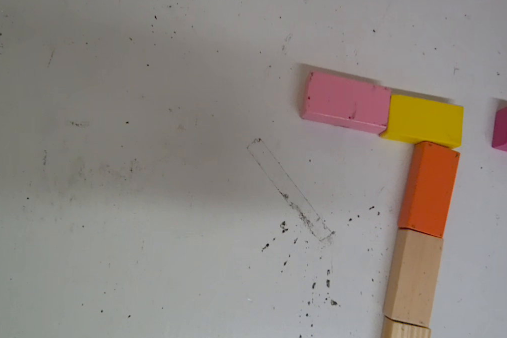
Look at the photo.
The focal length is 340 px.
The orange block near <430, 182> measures 3.2cm across.
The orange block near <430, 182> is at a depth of 23.9cm.
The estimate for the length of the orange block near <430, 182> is 6.0cm.
